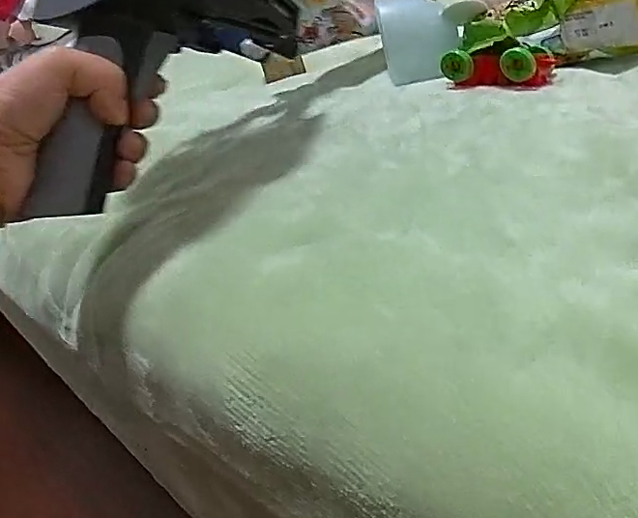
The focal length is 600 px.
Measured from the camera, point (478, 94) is 32 cm away.
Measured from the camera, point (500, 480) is 14 cm away.
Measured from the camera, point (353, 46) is 51 cm away.
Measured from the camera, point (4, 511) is 92 cm away.
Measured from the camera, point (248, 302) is 23 cm away.
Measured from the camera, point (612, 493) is 13 cm away.
